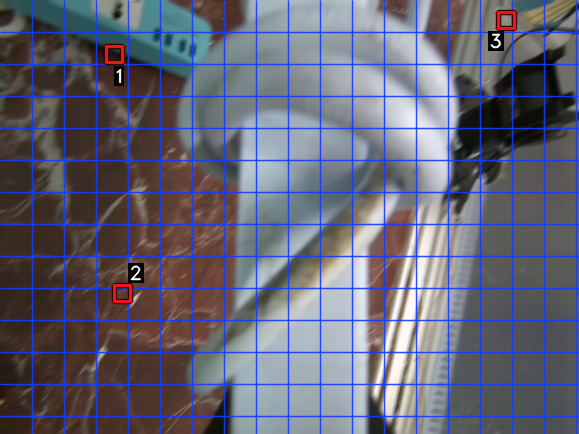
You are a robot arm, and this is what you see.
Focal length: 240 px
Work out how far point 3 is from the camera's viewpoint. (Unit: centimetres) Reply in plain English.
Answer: Point 3 is at a depth of 46.5cm.
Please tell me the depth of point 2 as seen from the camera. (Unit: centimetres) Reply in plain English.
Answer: The distance from the camera to point 2 is 24.3cm.
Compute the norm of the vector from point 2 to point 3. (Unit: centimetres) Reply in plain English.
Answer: Measured in 3D, the distance from point 2 to point 3 is 76.8cm.
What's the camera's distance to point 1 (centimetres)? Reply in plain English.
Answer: Measured from the camera, point 1 is 25.9cm away.
